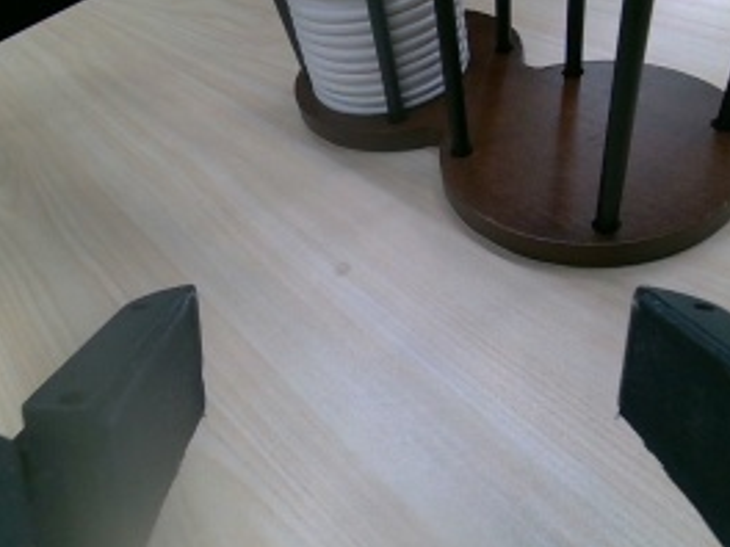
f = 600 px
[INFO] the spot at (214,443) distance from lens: 7.0 inches
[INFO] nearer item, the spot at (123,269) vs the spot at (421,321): the spot at (421,321)
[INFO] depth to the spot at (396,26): 9.0 inches
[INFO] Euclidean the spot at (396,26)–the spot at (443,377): 5.3 inches
